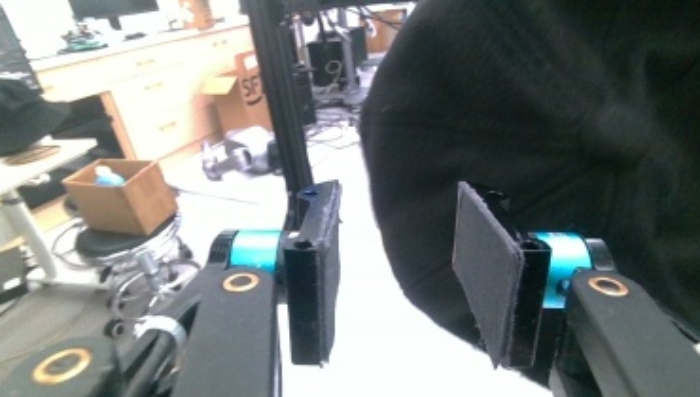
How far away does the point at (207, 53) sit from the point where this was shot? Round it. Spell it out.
three hundred eighteen centimetres
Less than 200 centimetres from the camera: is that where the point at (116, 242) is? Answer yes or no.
yes
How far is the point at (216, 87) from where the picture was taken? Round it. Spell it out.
three hundred three centimetres
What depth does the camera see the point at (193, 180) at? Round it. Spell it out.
two hundred sixty-nine centimetres
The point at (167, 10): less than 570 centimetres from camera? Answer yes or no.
yes
